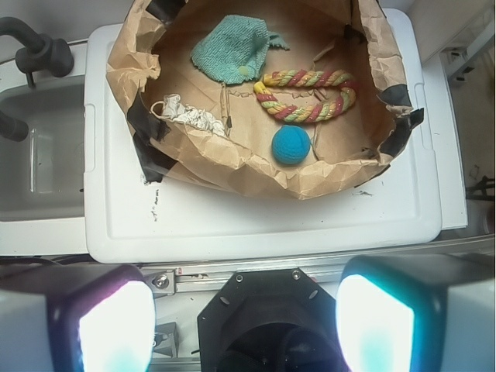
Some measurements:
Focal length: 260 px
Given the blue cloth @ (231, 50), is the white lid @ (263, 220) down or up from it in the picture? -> down
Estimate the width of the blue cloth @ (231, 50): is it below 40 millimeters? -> Nope.
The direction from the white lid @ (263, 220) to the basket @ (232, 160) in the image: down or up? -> up
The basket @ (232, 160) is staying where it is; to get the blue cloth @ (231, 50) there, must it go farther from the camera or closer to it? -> closer
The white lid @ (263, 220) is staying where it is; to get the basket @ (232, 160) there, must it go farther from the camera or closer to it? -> farther
